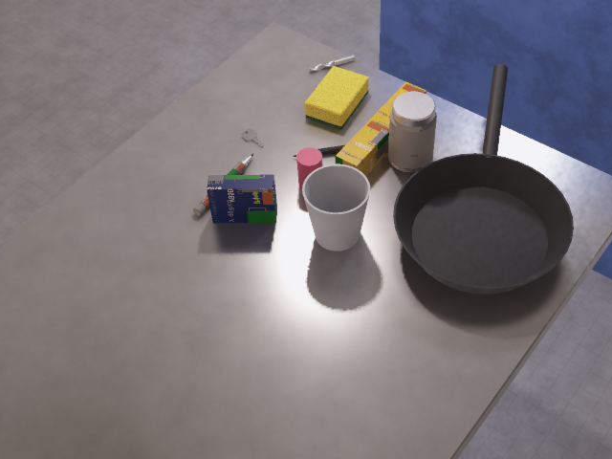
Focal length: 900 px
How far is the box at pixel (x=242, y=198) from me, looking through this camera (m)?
1.24 meters
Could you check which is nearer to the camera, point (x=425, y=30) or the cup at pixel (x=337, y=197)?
the cup at pixel (x=337, y=197)
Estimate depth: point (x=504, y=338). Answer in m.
1.14 meters
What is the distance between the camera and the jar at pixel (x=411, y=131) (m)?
1.26 meters
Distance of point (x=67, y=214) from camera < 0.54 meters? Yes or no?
no
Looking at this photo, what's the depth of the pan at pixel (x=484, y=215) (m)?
1.27 meters
